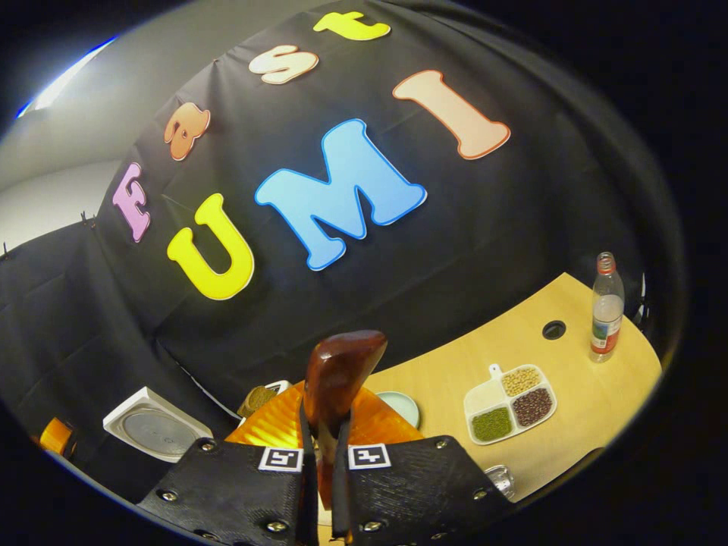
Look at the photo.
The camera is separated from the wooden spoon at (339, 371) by 0.08 metres.
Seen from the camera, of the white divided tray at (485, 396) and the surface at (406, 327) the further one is the surface at (406, 327).
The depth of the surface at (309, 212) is 0.54 metres.
